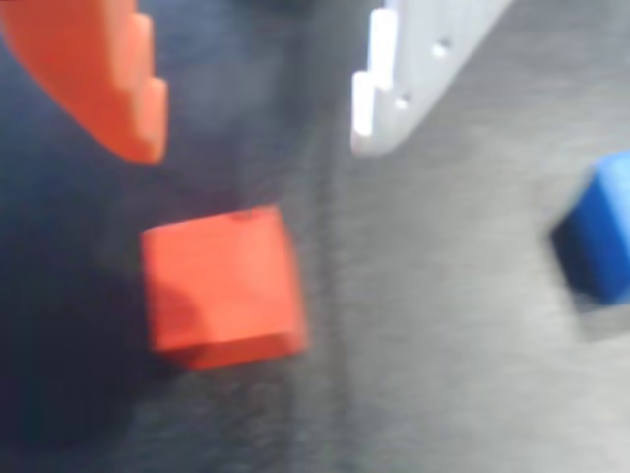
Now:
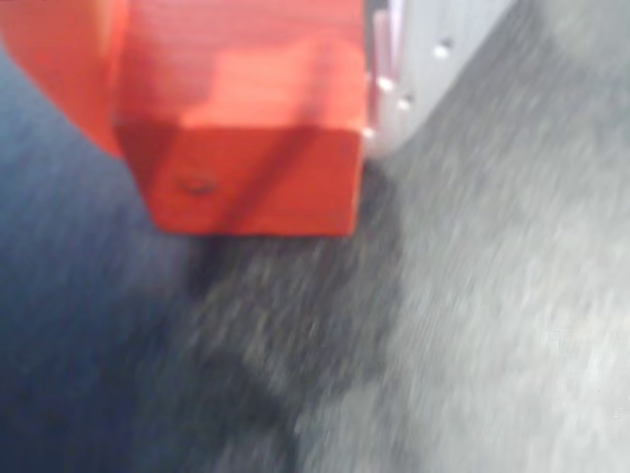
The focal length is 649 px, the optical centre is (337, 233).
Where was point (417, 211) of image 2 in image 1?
[361, 323]
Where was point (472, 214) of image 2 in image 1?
[392, 324]
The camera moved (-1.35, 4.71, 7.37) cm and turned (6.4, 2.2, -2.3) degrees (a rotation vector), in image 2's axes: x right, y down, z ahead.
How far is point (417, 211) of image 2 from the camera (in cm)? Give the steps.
Same point in image 1: (361, 323)
Lens distortion: small
With the camera's turn undone = (361, 323) rotated by (-6.4, -2.2, 2.3) degrees = (331, 399)
Shift in y = 399 - 211 = 188 px
Pixels from centre = 399 - 233 = 166 px
Depth = (focal length * move down - pixels from centre * move ahead) / shift = (649 * 4.71 - 166 * 7.37) / 188 = (3056.79 - 1223.42) / 188 = 1833.37 / 188 = 9.8 cm
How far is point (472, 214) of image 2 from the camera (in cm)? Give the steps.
Same point in image 1: (392, 324)
Lens distortion: small
With the camera's turn undone = (392, 324) rotated by (-6.4, -2.2, 2.3) degrees = (363, 401)
Shift in y = 401 - 214 = 187 px
Pixels from centre = 401 - 233 = 168 px
Depth = (focal length * move down - pixels from centre * move ahead) / shift = (649 * 4.71 - 168 * 7.37) / 187 = (3056.79 - 1238.16) / 187 = 1818.63 / 187 = 9.7 cm
